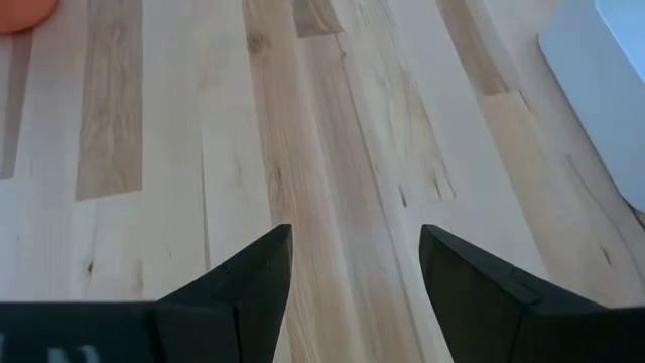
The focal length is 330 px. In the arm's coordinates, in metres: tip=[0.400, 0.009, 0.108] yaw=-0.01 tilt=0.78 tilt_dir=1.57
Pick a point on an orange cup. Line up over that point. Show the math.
Orange cup: pixel (32, 16)
Where the gripper would land: (346, 285)
Error right in the picture: about -0.256 m
Error up in the picture: about 0.208 m
Picture right, in the arm's axes = (cos(yaw), sin(yaw)) = (cos(-0.01), sin(-0.01)) = (1.000, -0.010)
Picture up, in the arm's axes = (-sin(yaw), cos(yaw)) = (0.010, 1.000)
Move = error right * picture right + error up * picture up = -0.256 * (1.000, -0.010) + 0.208 * (0.010, 1.000) = (-0.254, 0.211) m
Target = tip + move = (0.400, 0.009) + (-0.254, 0.211) = (0.146, 0.220) m
Length of the move = sqrt((-0.254)^2 + 0.211^2) = 0.330 m
Lined up to begin with (within 0.02 m)? 0.330 >= 0.02, so no
